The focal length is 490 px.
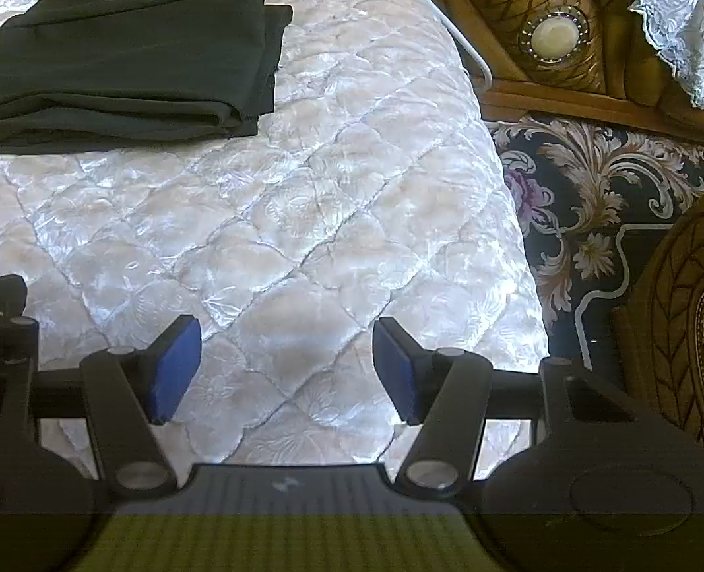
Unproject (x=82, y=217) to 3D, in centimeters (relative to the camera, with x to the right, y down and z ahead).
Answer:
(-14.1, -3.3, 22.8)

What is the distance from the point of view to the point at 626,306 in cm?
65.2

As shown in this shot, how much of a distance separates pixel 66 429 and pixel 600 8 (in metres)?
0.837

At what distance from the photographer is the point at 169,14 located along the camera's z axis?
10.90 inches

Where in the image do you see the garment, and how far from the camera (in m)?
(120,70), 0.242 m

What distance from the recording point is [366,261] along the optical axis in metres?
0.232

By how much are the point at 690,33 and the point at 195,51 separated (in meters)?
0.783

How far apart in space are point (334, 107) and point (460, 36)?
0.197 m

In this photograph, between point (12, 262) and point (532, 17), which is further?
point (532, 17)

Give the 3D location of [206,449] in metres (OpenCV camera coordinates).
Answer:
(-0.057, 0.068, 0.187)

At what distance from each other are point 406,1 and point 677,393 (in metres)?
0.575

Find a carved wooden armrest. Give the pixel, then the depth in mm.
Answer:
(549, 30), 644 mm

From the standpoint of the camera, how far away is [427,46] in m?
0.320

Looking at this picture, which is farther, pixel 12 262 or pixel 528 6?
pixel 528 6

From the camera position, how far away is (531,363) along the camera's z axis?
0.764ft

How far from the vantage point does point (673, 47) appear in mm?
620

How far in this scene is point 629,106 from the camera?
81.8 centimetres

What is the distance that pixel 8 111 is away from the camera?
0.224 metres

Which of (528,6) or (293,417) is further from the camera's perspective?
(528,6)
